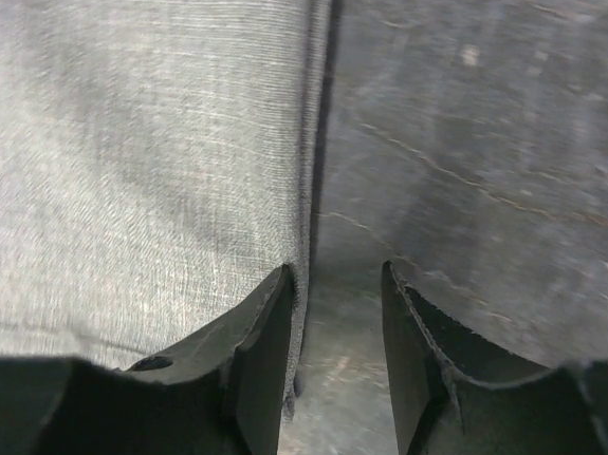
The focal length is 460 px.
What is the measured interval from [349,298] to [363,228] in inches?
0.98

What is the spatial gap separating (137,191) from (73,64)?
0.151 feet

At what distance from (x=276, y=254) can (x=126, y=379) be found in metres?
0.114

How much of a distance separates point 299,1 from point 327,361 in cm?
11.9

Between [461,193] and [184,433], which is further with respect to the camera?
[461,193]

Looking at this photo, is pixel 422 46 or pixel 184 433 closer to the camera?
pixel 184 433

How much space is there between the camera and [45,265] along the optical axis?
0.175 metres

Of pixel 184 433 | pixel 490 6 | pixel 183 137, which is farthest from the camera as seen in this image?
pixel 183 137

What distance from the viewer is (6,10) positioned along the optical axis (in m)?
0.151

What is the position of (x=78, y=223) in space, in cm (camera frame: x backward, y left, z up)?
(-16.8, 7.9, 0.2)

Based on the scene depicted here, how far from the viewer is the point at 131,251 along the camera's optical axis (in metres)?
0.166

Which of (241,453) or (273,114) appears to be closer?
(241,453)

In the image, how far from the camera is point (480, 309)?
147 mm

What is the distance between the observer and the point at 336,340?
6.30 inches

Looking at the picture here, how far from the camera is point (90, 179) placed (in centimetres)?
16.4

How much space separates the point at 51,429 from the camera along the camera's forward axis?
0.108ft

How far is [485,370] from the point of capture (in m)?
0.067

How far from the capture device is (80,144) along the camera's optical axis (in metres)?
0.162

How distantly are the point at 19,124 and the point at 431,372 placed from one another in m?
0.162

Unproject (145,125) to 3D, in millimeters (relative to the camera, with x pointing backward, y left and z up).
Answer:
(-155, 52, 34)

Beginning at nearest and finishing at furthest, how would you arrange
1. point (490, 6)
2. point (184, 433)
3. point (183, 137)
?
point (184, 433), point (490, 6), point (183, 137)

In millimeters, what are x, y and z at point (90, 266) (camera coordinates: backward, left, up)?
(-171, 76, -14)

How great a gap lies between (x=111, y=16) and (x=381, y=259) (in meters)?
0.117
